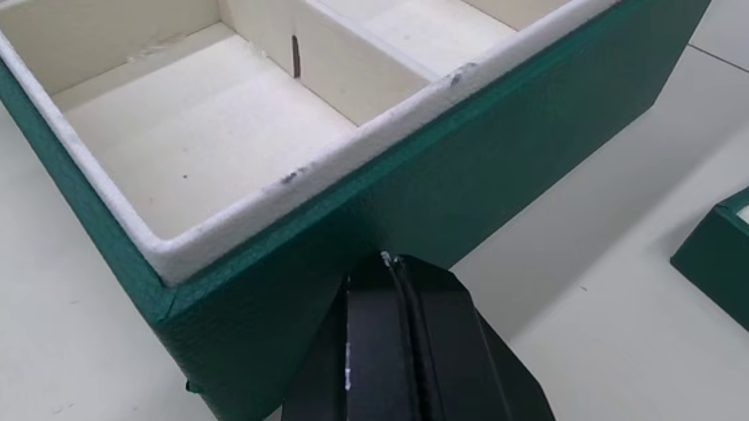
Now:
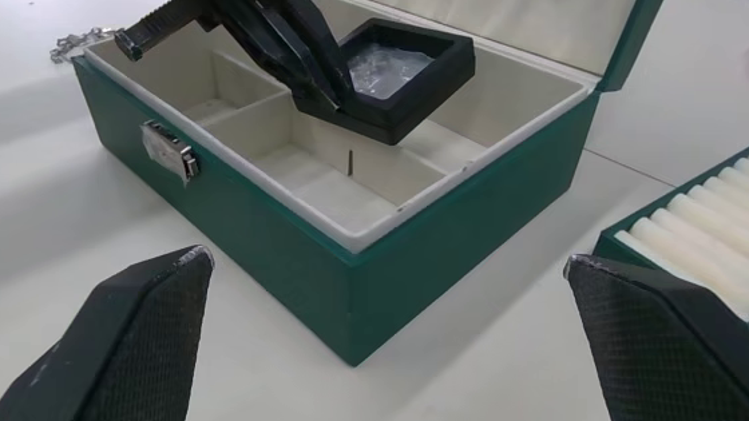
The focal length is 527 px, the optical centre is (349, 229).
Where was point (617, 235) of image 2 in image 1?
[742, 213]
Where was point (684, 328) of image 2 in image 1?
on the gripper
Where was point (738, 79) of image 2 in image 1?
out of view
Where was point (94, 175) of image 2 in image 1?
out of view
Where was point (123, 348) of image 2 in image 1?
on the gripper
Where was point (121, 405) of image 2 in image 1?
on the gripper
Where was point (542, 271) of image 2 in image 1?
[595, 257]
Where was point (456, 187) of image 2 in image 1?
[435, 121]
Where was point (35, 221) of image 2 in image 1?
out of view
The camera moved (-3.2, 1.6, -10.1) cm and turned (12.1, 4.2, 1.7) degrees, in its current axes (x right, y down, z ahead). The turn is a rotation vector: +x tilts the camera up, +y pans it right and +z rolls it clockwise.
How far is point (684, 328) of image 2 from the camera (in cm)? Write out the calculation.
Same point in image 1: it moves with the camera, so can't triangulate
Depth by eye ~ 6.9 cm
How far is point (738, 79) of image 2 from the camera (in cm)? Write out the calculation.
Same point in image 1: out of view, so can't triangulate
Depth by eye ~ 40.1 cm
